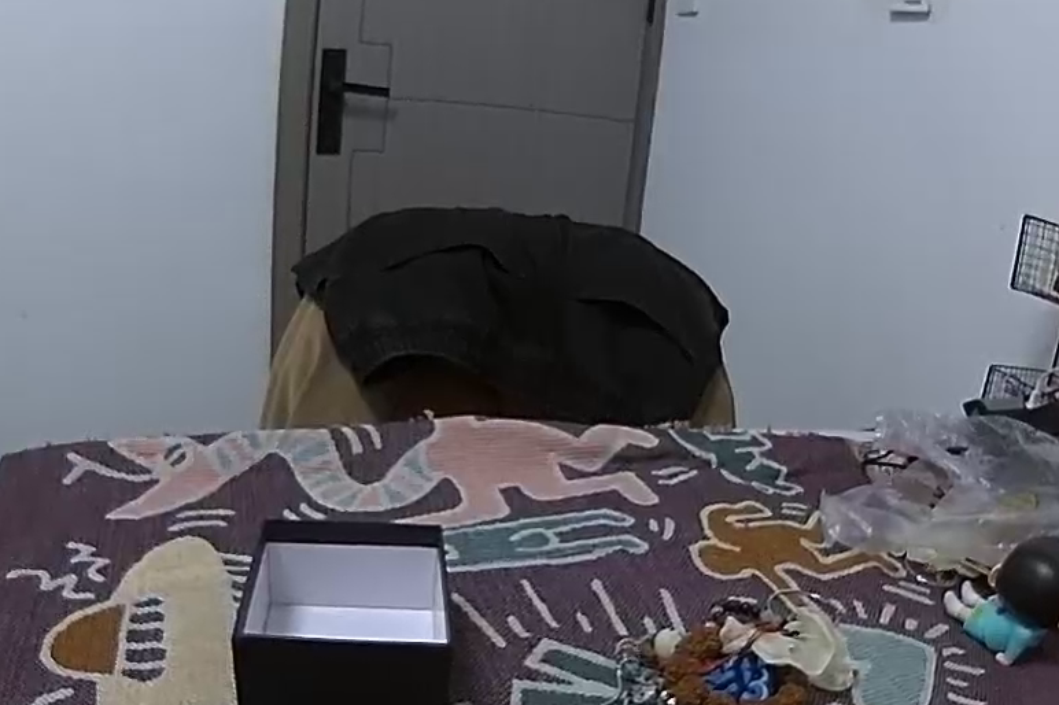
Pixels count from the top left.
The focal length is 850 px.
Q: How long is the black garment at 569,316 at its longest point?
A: About 48.5 centimeters.
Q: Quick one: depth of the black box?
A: About 37.6 centimeters.
